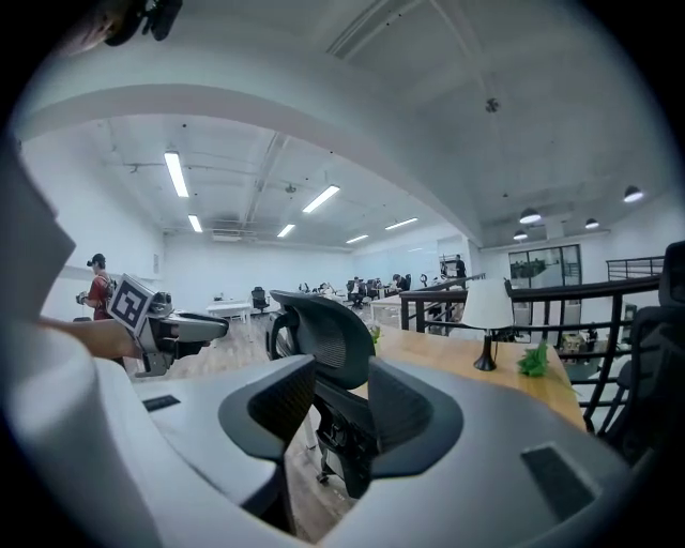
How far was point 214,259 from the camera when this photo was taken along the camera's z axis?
4.21 m

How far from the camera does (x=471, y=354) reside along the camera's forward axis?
589 mm

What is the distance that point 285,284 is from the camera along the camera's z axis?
5400 millimetres

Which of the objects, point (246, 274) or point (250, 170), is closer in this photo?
point (250, 170)

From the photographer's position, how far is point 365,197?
4.18 metres

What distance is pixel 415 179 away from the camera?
4.867ft

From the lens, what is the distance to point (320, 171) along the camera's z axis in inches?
119.37

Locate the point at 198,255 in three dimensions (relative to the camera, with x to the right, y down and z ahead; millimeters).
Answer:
(-4328, -518, 3934)

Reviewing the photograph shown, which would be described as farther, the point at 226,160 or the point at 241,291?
the point at 241,291

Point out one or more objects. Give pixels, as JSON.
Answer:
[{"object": "chair", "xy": [320, 337]}]

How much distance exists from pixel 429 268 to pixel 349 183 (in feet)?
10.85

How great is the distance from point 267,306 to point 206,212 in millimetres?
3370

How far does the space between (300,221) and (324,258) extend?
1648 millimetres

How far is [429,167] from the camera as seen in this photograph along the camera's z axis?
174.2 cm

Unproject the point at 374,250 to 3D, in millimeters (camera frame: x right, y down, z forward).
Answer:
(1203, -787, 5830)

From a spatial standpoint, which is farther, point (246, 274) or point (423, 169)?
point (246, 274)

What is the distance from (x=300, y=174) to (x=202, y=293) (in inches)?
172.11

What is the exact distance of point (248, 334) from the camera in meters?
3.05
